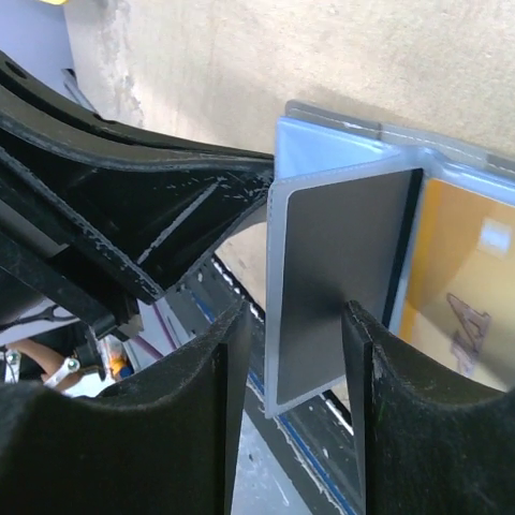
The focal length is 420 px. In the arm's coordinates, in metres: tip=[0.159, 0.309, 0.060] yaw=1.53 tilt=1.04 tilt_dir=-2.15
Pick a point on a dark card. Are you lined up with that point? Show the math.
Dark card: pixel (341, 269)
Going straight down, the gripper lands at: (390, 274)
Offset right in the picture ≈ 0.010 m (as if seen from straight overhead; perspective puts the point's pixel left of the landing spot)
Offset up in the picture ≈ 0.016 m
Picture right, in the arm's axes = (cos(yaw), sin(yaw)) = (cos(1.53), sin(1.53)) = (0.041, 0.999)
Picture up, in the arm's axes = (-sin(yaw), cos(yaw)) = (-0.999, 0.041)
Move = offset right · picture right + offset up · picture up = 0.010 · (0.041, 0.999) + 0.016 · (-0.999, 0.041) = (-0.016, 0.011) m
New position = tip + move = (0.159, 0.309) + (-0.016, 0.011) = (0.143, 0.320) m
Length of the move = √((-0.016)² + 0.011²) = 0.019 m
Lined up (within 0.02 m)? 0.019 < 0.02, so yes
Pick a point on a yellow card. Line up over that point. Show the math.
Yellow card: pixel (495, 291)
Going straight down, the gripper lands at: (390, 274)
Offset right in the picture ≈ 0.049 m
Offset up in the picture ≈ 0.017 m (as if seen from straight overhead; perspective puts the point's pixel below the landing spot)
Picture right, in the arm's axes = (cos(yaw), sin(yaw)) = (cos(1.53), sin(1.53)) = (0.041, 0.999)
Picture up, in the arm's axes = (-sin(yaw), cos(yaw)) = (-0.999, 0.041)
Move = offset right · picture right + offset up · picture up = 0.049 · (0.041, 0.999) + 0.017 · (-0.999, 0.041) = (-0.015, 0.050) m
New position = tip + move = (0.159, 0.309) + (-0.015, 0.050) = (0.144, 0.359) m
Length of the move = √((-0.015)² + 0.050²) = 0.052 m
Lined up before moving (within 0.02 m)? 0.052 ≥ 0.02, so no
